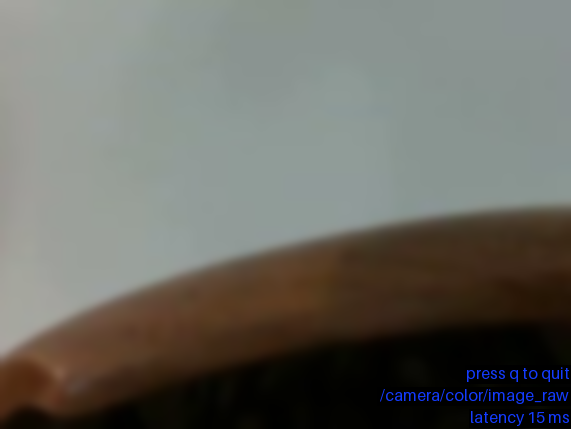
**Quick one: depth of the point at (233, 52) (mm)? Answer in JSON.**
{"answer_mm": 396}

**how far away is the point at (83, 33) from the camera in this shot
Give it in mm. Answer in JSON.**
{"answer_mm": 397}

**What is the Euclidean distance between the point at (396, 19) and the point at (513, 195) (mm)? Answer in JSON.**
{"answer_mm": 80}

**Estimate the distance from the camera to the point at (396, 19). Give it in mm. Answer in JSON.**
{"answer_mm": 396}

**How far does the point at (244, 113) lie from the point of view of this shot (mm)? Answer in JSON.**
{"answer_mm": 395}

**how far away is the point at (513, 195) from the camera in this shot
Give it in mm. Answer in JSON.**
{"answer_mm": 392}

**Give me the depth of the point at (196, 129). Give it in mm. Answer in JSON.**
{"answer_mm": 395}

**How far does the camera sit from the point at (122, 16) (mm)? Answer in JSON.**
{"answer_mm": 398}

